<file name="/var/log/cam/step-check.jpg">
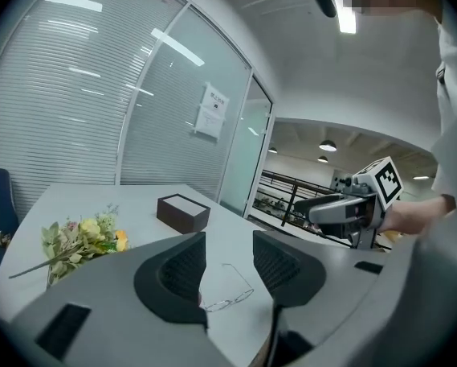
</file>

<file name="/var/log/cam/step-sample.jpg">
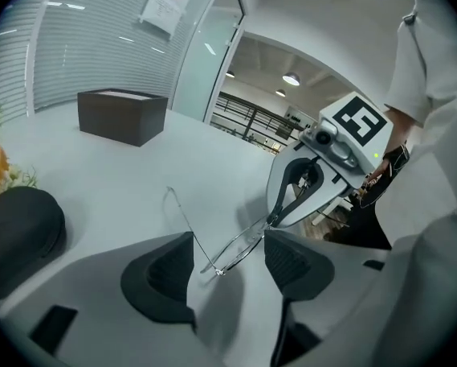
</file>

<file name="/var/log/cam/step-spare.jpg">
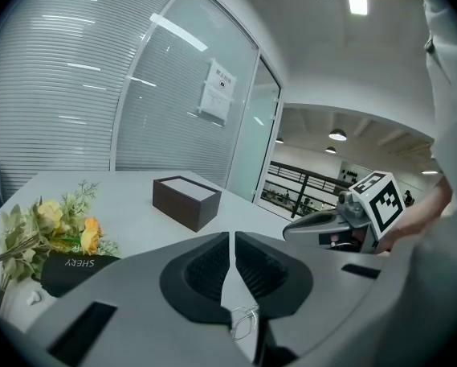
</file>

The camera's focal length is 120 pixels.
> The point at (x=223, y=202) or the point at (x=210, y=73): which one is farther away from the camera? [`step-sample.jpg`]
Between the point at (x=210, y=73) and the point at (x=223, y=202), the one that lies farther from the camera is the point at (x=210, y=73).
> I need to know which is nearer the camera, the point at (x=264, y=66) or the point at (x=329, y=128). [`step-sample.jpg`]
Looking at the point at (x=264, y=66) and the point at (x=329, y=128), what sits nearer the lens is the point at (x=329, y=128).
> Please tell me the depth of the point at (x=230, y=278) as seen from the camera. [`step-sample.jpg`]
The point at (x=230, y=278) lies at roughly 0.11 m from the camera.
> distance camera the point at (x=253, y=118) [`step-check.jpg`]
The distance from the camera to the point at (x=253, y=118) comes out to 1.81 m.
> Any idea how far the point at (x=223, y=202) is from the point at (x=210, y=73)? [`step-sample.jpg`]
Taking depth into account, the point at (x=223, y=202) and the point at (x=210, y=73) are 2.03 m apart.
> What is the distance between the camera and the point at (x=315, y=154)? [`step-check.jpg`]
The distance from the camera to the point at (x=315, y=154) is 3.89 m.
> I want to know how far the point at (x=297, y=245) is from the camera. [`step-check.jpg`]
In camera coordinates, the point at (x=297, y=245) has a depth of 0.06 m.
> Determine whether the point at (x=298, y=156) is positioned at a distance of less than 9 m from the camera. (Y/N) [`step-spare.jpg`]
Y
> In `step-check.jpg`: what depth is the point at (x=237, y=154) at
Measured from the camera, the point at (x=237, y=154) is 1.77 m away.
